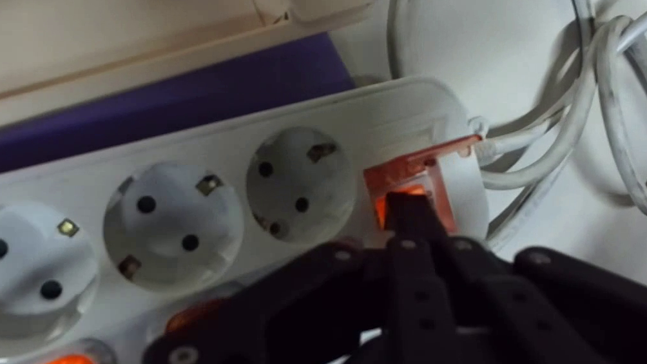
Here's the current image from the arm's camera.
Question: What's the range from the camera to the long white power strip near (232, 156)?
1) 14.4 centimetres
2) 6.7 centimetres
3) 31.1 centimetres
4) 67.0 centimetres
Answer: 1

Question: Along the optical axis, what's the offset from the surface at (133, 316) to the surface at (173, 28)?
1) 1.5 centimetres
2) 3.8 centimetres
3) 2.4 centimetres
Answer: 2

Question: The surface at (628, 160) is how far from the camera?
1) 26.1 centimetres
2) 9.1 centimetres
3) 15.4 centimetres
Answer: 1

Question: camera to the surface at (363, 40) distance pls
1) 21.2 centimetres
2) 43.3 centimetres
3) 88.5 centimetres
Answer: 1

